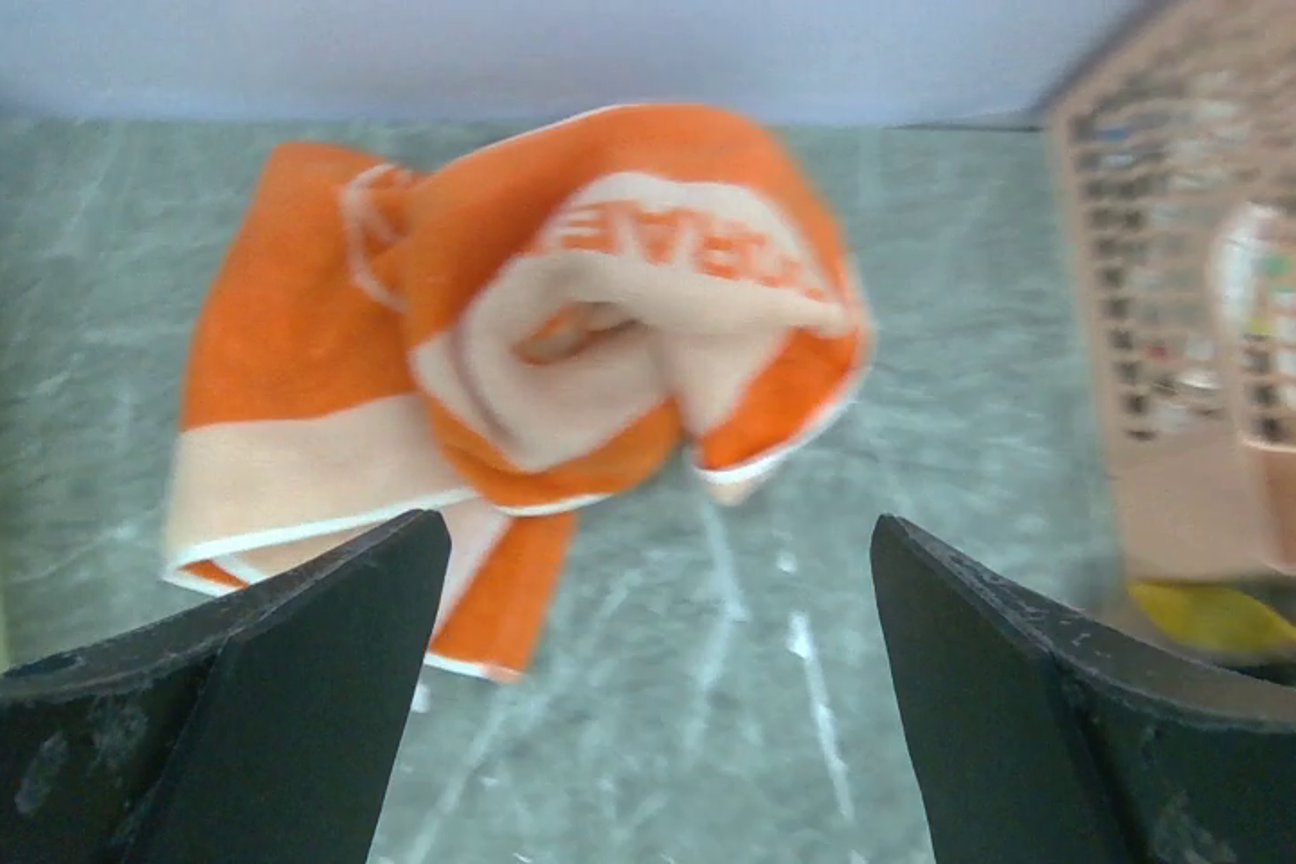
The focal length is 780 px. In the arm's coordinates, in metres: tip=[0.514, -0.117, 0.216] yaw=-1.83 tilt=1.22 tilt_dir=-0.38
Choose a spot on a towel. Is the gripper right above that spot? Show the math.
Towel: at (517, 319)
Spot straight below the gripper: (525, 612)
Error right in the image ≈ -0.020 m
Error up in the image ≈ 0.101 m
Image right, in the arm's axes = (cos(yaw), sin(yaw)) = (cos(-1.83), sin(-1.83)) = (-0.256, -0.967)
Image up, in the arm's axes = (-sin(yaw), cos(yaw)) = (0.967, -0.256)
Move = error right × image right + error up × image up = -0.020 × (-0.256, -0.967) + 0.101 × (0.967, -0.256) = (0.103, -0.007) m
New position = tip + move = (0.514, -0.117) + (0.103, -0.007) = (0.617, -0.124) m
Distance to move = √(0.103² + (-0.007)²) = 0.103 m
Lined up (within 0.02 m)? 0.103 ≥ 0.02, so no
